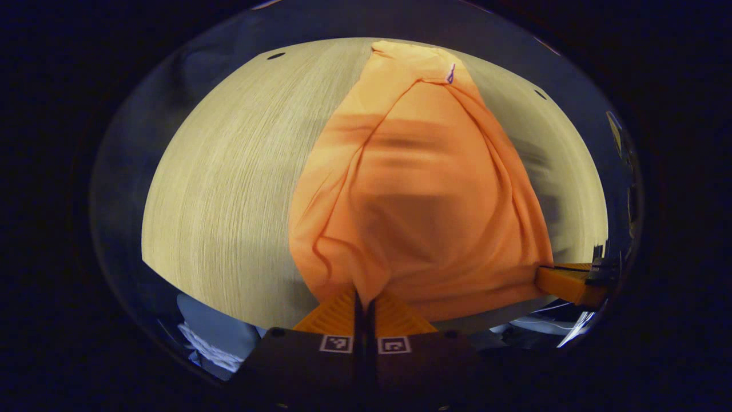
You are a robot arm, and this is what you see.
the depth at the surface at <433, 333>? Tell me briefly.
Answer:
64 mm from the camera.
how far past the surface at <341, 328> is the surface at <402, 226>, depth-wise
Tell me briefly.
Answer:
61 mm farther.
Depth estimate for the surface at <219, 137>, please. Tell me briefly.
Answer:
Depth: 185 mm.
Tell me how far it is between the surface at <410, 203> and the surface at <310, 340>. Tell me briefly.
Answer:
Looks like 129 mm.
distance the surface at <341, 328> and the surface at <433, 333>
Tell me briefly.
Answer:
approx 48 mm
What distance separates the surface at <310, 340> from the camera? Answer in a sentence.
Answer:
The depth is 60 mm.
